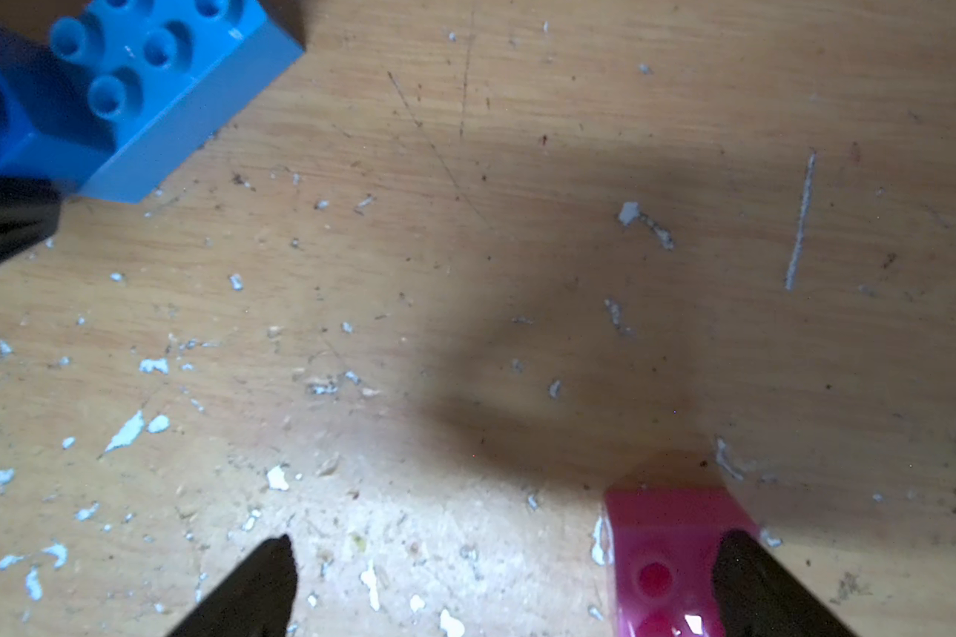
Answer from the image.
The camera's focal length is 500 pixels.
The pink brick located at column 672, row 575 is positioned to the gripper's right.
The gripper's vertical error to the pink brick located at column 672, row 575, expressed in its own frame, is 1 cm down.
